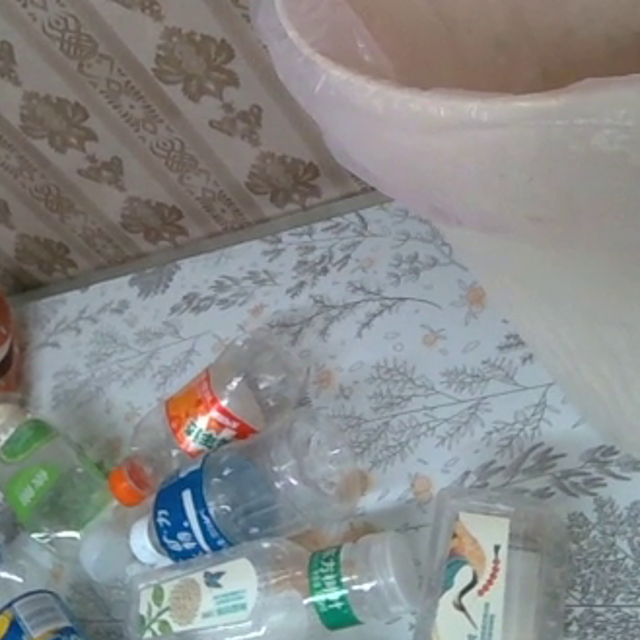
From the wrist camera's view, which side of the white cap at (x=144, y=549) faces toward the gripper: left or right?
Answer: Right.
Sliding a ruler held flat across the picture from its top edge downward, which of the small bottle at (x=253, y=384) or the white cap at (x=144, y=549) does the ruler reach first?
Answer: The small bottle.
